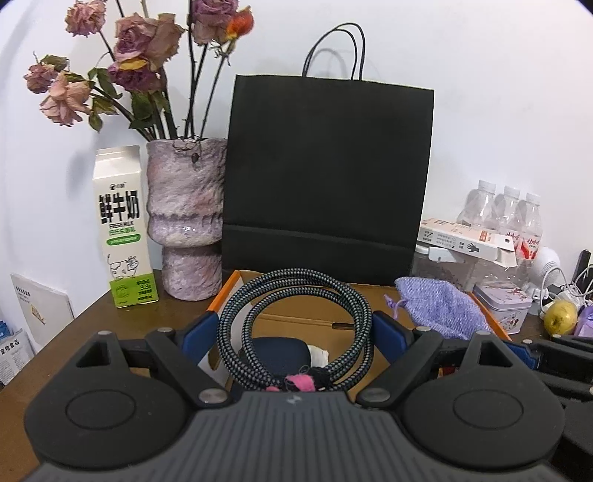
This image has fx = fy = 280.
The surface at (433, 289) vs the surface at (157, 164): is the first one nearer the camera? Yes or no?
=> Yes
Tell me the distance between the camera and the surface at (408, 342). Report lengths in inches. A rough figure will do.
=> 4
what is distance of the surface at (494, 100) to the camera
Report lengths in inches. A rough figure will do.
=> 13
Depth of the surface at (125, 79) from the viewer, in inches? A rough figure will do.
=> 9
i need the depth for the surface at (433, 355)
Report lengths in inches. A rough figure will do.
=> 3
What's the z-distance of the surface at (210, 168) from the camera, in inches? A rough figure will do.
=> 13
